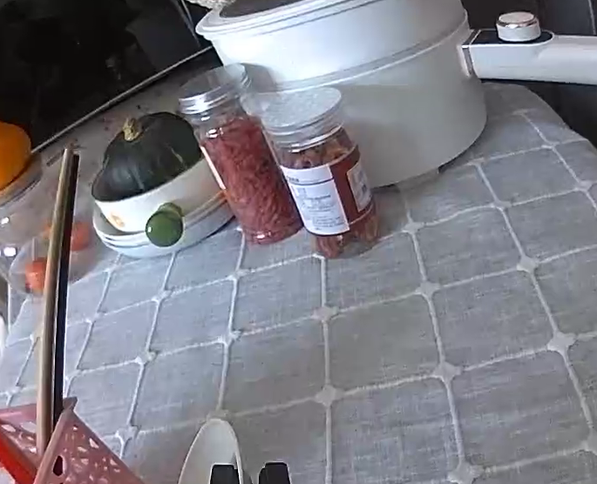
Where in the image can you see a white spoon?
(200, 470)

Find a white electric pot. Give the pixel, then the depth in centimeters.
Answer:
[361, 71], 38.3 centimeters

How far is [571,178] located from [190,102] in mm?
298

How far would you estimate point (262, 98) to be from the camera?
0.403 metres

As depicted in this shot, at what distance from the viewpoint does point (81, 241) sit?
1.870 ft

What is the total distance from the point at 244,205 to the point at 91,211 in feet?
0.763

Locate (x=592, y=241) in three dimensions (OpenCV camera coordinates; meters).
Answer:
(0.202, -0.008, 0.332)

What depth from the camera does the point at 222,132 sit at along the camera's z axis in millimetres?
403

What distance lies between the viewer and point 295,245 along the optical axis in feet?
1.464

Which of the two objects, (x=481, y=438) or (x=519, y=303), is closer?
(x=481, y=438)

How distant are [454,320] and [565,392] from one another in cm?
8.8

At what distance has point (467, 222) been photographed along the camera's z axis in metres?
0.392

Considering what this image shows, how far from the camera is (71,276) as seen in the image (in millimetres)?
537

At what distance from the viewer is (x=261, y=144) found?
415mm

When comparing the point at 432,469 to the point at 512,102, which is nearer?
the point at 432,469

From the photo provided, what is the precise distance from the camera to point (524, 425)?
251mm

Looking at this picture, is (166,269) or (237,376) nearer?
(237,376)

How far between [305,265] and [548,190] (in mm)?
203

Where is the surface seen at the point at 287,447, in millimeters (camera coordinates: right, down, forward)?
(-6, 117, 290)
